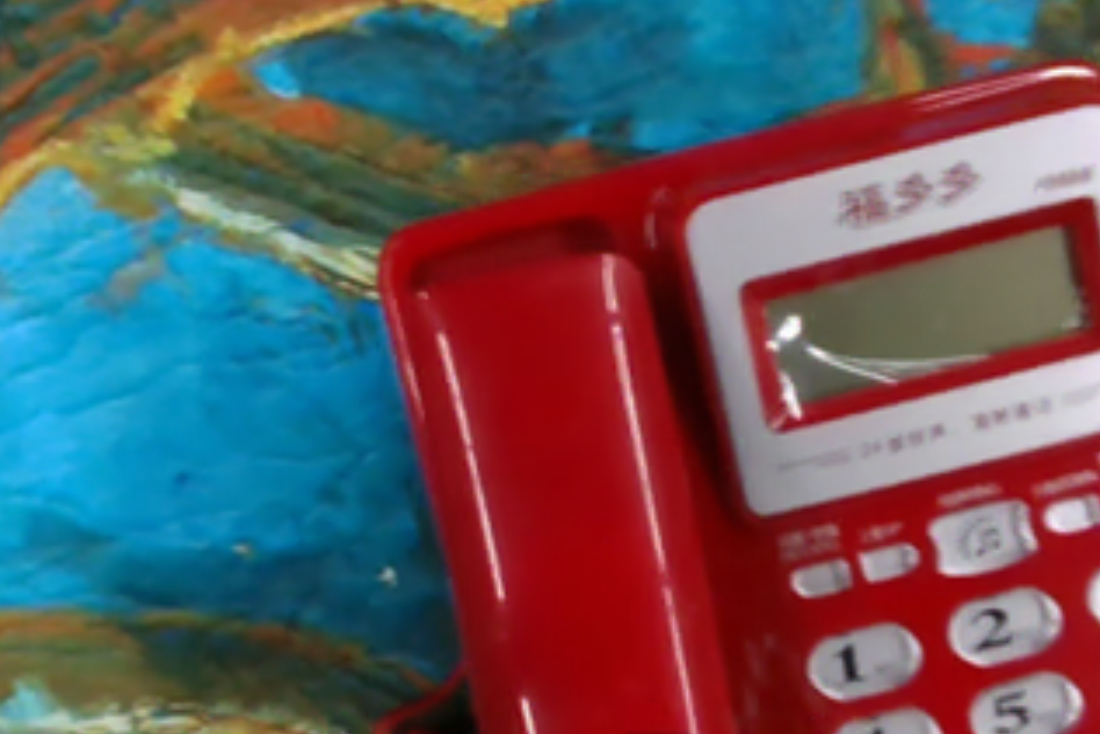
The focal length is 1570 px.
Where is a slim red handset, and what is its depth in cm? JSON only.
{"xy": [555, 433], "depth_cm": 31.1}
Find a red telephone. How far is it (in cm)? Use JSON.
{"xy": [802, 377], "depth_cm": 32.2}
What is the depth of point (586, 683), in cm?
31.0
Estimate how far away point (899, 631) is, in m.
0.33
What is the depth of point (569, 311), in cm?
31.0
